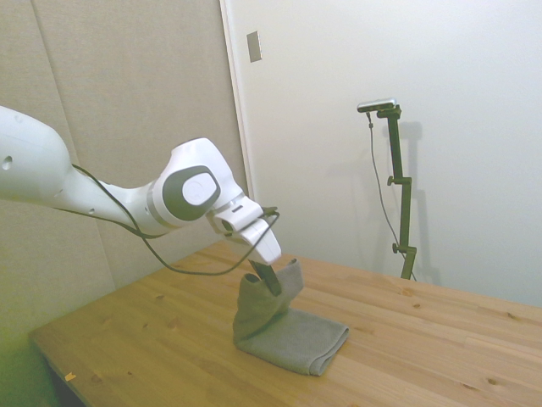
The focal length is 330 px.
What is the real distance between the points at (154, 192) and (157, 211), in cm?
3.1
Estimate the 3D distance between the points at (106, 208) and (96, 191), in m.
0.031
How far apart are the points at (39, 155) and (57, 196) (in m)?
0.074
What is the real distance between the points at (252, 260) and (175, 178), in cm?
24.4
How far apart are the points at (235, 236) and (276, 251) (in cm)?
11.2
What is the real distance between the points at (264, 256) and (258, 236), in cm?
3.6
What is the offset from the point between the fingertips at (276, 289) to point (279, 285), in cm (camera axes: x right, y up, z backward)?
0.5, 1.0, 0.6
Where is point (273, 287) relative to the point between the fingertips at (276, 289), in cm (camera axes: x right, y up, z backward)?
-0.7, 0.7, 1.3
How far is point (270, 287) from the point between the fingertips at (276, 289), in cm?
2.2
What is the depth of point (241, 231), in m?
0.582
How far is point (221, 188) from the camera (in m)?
0.611
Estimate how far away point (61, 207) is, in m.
0.491
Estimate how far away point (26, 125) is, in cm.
39.0
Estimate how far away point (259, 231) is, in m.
0.584
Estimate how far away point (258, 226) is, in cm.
58.7
